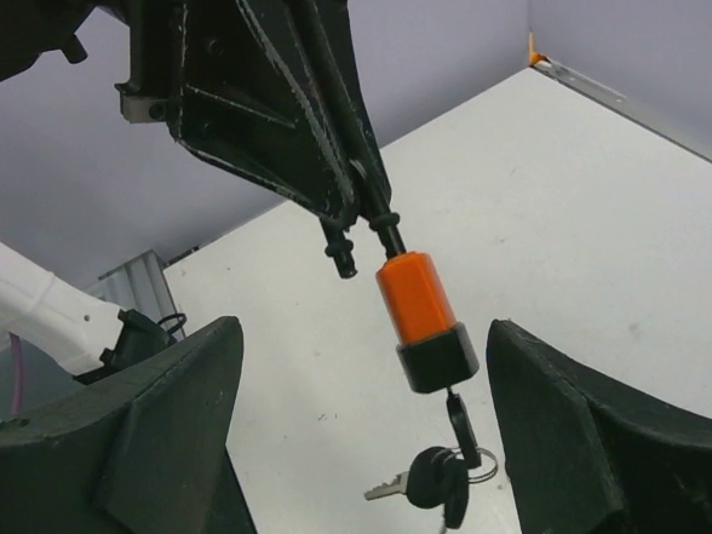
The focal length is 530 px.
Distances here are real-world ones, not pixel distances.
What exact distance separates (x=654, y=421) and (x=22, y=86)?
73.3 cm

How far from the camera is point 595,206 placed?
26.44 inches

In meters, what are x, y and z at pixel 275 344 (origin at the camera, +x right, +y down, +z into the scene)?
(-0.100, 0.097, 0.665)

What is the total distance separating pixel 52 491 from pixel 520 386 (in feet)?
0.292

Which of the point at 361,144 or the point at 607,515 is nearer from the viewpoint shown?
the point at 607,515

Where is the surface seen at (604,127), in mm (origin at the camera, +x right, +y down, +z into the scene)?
(369, -206, 763)

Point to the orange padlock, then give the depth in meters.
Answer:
(417, 297), 0.159 meters

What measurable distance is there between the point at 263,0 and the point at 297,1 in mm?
17

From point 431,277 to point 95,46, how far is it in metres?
0.629

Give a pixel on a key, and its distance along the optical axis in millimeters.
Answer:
(428, 480), 197 millimeters

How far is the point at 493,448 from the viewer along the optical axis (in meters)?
0.512

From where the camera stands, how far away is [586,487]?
0.081m

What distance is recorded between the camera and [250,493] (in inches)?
21.61

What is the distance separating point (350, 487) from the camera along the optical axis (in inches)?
20.73

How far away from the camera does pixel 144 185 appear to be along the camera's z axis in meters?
0.764

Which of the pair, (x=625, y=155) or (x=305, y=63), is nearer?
(x=305, y=63)

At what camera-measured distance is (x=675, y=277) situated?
57.7 centimetres

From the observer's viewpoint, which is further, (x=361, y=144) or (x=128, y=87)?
(x=128, y=87)

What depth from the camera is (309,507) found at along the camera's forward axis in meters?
0.523
